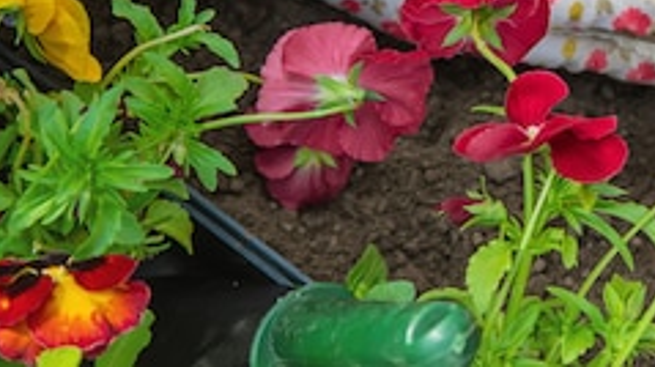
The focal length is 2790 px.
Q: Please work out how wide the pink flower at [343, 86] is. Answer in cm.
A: 6.0
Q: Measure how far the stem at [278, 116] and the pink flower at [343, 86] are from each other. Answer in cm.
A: 5.0
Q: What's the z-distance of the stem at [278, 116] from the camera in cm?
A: 95.8
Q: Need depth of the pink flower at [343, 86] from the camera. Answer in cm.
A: 100.5
